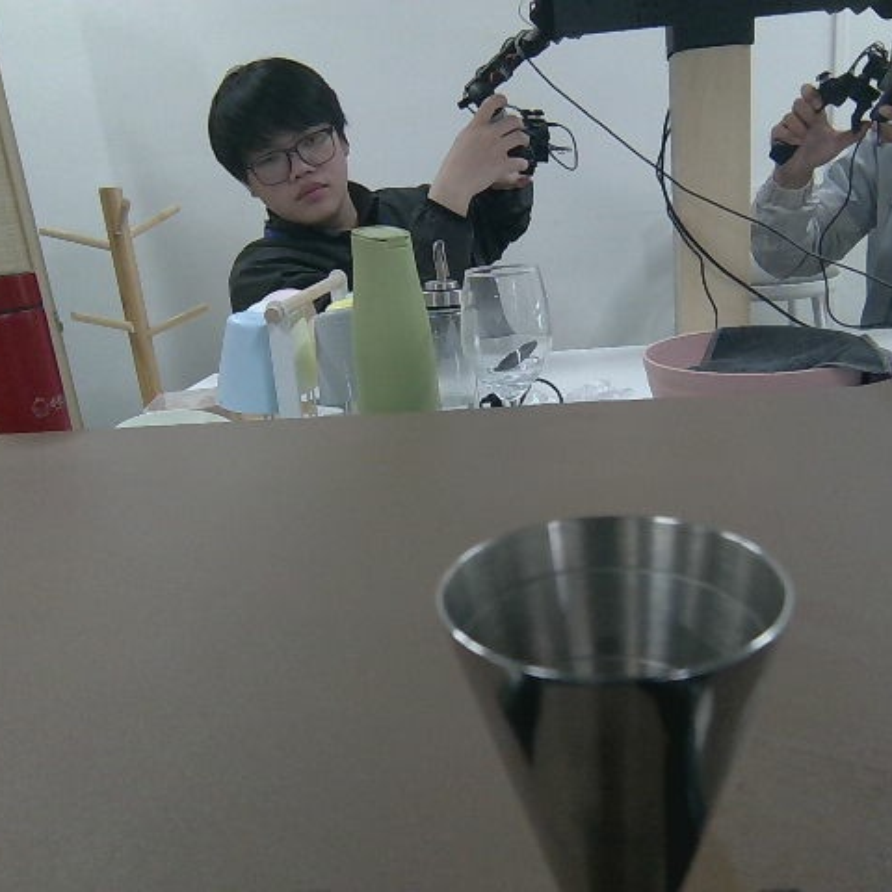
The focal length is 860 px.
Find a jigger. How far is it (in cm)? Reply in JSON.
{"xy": [614, 636], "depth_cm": 14.0}
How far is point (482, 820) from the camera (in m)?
0.241
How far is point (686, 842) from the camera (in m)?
0.125
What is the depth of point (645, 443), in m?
0.537
